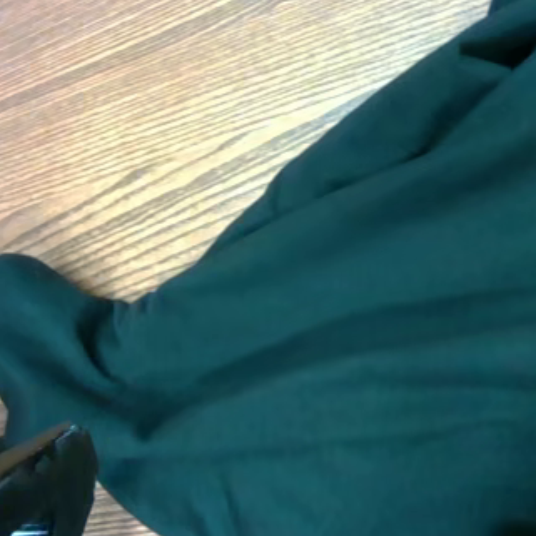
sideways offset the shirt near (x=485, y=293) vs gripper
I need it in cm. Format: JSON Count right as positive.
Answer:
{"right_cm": 6.7}
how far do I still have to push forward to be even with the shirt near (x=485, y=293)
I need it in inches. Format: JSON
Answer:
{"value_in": 6.4}
